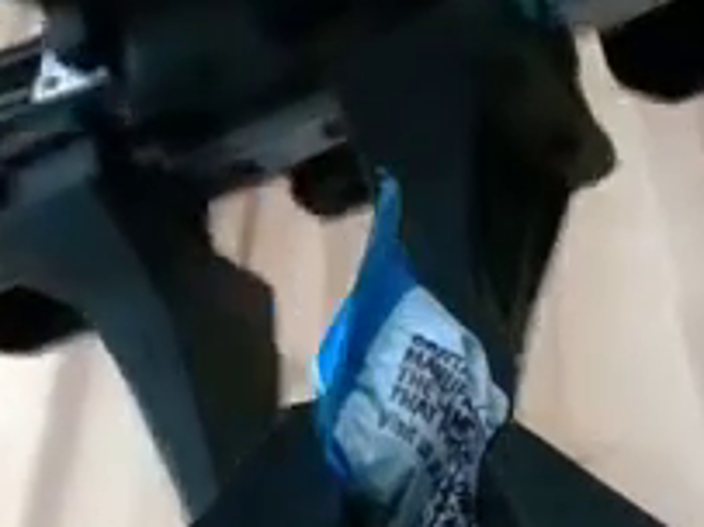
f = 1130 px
### What's the range from the camera to the blue-and-white candy bar at (393,414)?
Estimated at 10.1 centimeters.

### Of the two, the spot at pixel (8,306) and the spot at pixel (456,469), which is closest to the camera?
The spot at pixel (456,469) is closest.

### What's the camera depth reading for the spot at pixel (206,296)?
It's about 20.5 centimeters away.

### Say the depth of the spot at pixel (643,286).
About 39.6 centimeters.

### Can you see whether the spot at pixel (71,473) or the spot at pixel (355,22) is farther from the camera?
Farther: the spot at pixel (71,473)

### What's the length of the vector from the spot at pixel (456,469) to the blue-and-white candy bar at (393,414)?
About 0.7 centimeters apart.

### depth from camera for the spot at pixel (362,487)
Close to 9.6 centimeters.

### What is the true 3D distance from the spot at pixel (206,296) to the spot at pixel (643,286)?
approx 23.0 centimeters

